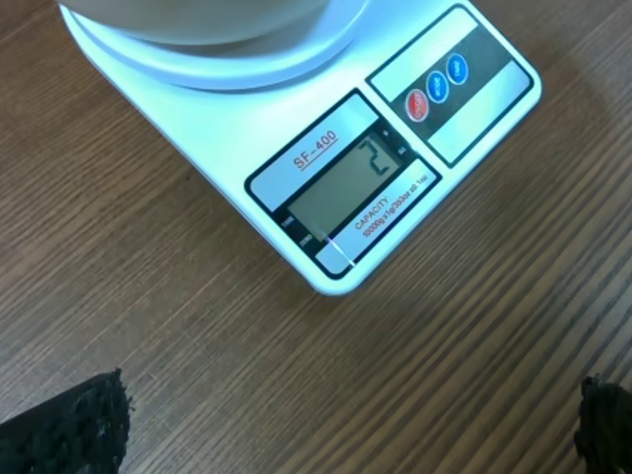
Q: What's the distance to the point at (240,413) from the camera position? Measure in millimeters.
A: 197 millimeters.
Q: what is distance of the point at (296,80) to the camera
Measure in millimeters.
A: 211 millimeters.
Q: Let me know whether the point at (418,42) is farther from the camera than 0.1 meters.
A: Yes.
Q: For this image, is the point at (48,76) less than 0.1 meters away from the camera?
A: No.
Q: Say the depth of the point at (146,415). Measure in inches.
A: 7.7 inches.
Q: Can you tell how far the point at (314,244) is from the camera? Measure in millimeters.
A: 198 millimeters.
